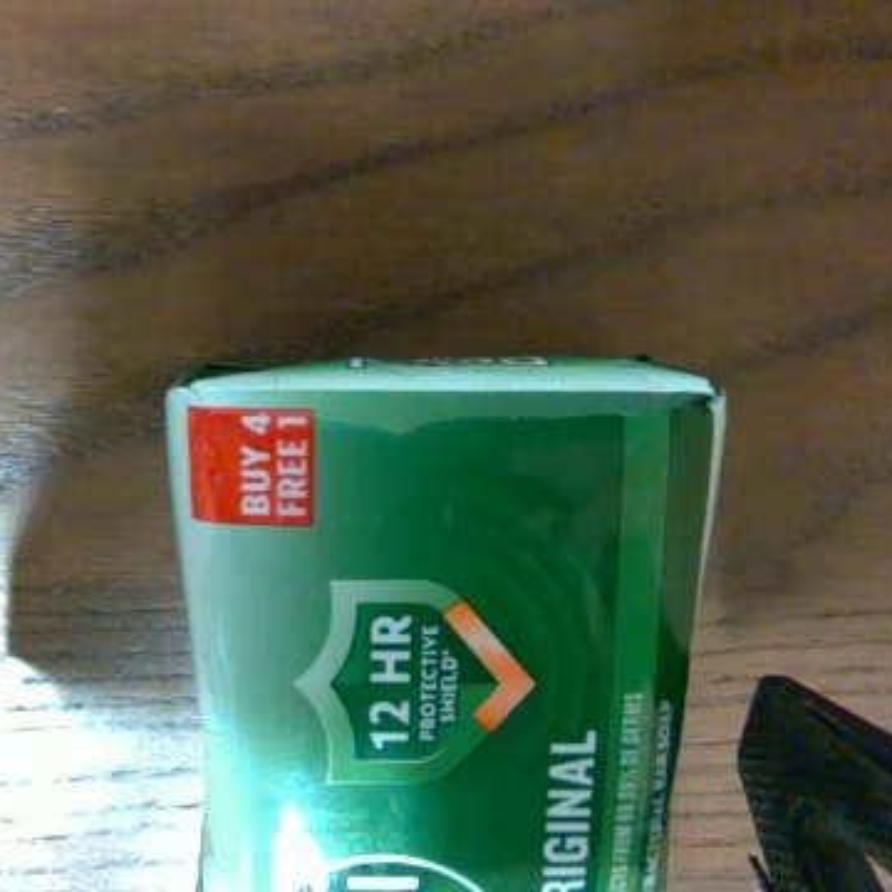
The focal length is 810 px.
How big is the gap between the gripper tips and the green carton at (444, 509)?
About 36 mm.
